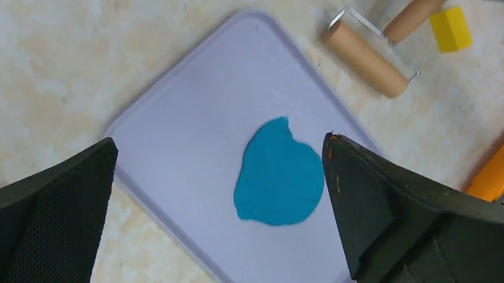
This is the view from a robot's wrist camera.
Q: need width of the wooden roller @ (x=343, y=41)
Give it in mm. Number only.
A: 30
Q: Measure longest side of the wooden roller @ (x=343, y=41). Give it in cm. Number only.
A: 10.7
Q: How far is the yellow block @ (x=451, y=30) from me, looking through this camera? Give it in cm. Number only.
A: 40.5
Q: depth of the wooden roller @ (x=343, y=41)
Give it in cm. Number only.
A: 36.6
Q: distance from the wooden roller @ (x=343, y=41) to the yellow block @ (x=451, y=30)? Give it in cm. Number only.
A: 14.7
